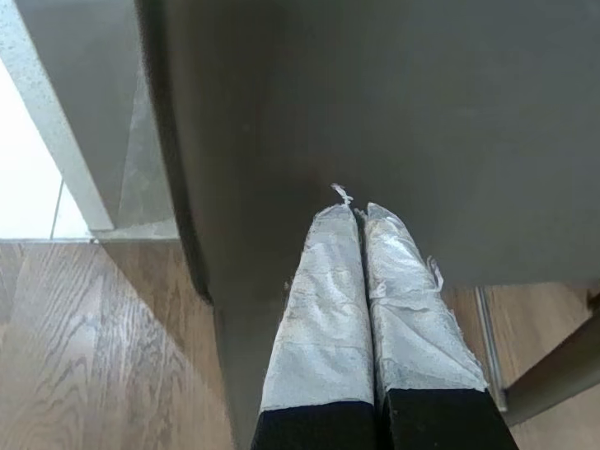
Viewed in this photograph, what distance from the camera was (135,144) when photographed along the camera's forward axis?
0.977 metres

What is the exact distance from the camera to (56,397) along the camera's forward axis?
29.11 inches

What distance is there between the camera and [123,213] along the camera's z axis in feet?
2.943

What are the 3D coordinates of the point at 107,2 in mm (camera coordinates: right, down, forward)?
(-293, -339, 832)

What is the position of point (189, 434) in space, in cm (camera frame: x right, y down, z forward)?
(-15.3, 29.0, 73.0)

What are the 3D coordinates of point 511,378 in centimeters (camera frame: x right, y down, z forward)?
(32.4, 23.6, 80.7)

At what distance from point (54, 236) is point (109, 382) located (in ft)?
0.850

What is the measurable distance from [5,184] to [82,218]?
0.149 m

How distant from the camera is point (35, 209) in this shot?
0.883 meters

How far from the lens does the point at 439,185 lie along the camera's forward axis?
0.195 meters

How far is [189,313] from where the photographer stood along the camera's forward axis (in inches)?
32.28

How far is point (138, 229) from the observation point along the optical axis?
0.885 metres

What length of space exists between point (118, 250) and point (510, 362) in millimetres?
645

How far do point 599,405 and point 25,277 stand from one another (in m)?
0.903

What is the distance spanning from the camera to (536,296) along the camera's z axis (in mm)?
886

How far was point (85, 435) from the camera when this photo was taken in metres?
0.718
